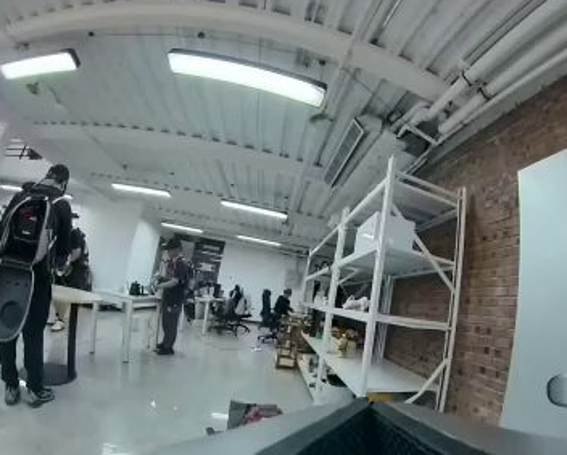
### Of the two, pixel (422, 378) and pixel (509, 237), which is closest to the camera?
Pixel (509, 237)

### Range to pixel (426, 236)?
6.1 feet

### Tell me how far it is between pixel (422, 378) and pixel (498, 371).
2.0 feet

